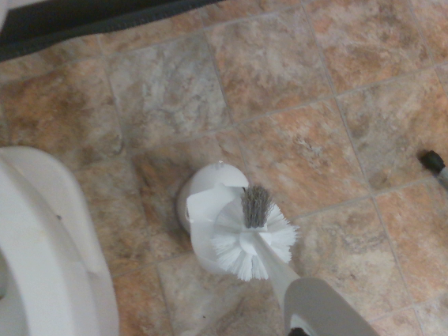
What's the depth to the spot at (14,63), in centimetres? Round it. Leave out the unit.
90
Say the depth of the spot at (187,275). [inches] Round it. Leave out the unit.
32
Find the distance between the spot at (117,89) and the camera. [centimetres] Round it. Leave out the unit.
90
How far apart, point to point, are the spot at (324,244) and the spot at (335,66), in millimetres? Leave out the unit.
338
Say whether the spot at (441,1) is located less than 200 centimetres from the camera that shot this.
yes
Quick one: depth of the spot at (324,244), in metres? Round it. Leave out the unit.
0.84
